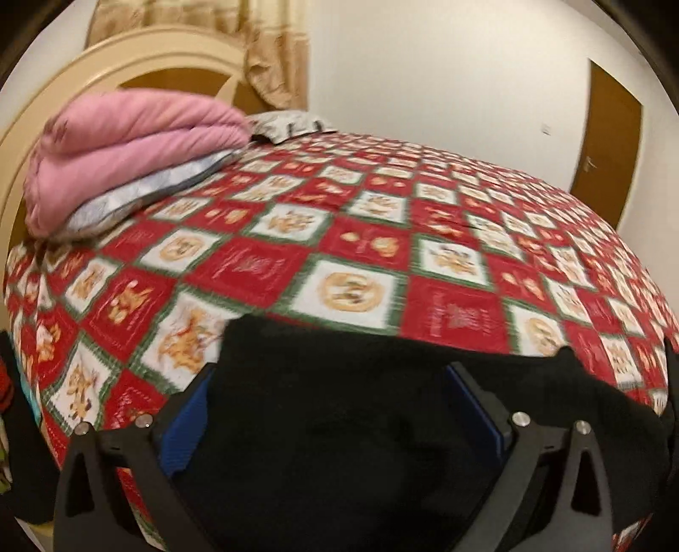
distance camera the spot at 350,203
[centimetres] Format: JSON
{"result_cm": 35.9}
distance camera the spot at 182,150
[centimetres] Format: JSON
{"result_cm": 38.1}
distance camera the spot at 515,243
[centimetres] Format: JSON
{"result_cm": 32.6}
